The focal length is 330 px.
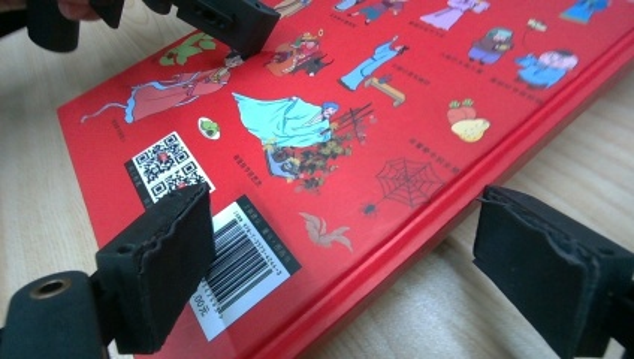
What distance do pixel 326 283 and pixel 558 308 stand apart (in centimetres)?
4.7

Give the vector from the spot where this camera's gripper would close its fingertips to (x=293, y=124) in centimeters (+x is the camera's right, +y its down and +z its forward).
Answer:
(-1.7, -2.8, 1.4)

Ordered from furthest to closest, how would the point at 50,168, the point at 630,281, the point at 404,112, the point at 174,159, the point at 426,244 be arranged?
the point at 50,168 > the point at 174,159 > the point at 404,112 > the point at 426,244 > the point at 630,281

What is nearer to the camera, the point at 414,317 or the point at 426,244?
the point at 426,244

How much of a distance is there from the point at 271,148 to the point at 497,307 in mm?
94

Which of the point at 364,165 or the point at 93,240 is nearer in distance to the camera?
the point at 364,165

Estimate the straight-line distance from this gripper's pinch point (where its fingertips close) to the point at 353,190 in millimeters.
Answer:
22

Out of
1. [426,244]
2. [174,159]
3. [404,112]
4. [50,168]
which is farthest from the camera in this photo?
[50,168]

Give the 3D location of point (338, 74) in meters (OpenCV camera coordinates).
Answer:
(0.009, -0.043, 0.132)

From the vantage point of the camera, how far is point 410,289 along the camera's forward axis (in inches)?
4.39

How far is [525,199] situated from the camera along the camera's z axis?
74mm

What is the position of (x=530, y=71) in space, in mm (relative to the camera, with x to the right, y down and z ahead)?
(69, -35, 103)

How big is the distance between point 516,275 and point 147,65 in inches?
7.48

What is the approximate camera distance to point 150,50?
0.228 metres

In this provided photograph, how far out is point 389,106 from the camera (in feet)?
0.350

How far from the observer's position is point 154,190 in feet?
0.360

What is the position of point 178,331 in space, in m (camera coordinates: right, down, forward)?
(-0.034, 0.038, 0.081)

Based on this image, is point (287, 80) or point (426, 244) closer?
point (426, 244)

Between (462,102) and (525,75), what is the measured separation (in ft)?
0.074

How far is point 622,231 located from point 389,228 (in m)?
0.087

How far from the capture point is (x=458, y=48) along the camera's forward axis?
12.2cm

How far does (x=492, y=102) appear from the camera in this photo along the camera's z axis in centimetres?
10.0

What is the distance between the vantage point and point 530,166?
0.130 meters

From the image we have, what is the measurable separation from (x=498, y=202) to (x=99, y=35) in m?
0.304

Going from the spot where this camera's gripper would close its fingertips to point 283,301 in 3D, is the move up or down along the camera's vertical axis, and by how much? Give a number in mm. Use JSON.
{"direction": "down", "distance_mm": 24}

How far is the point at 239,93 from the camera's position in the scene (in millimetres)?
146

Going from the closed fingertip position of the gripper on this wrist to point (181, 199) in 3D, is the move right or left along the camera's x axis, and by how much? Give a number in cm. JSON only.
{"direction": "left", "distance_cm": 4.1}
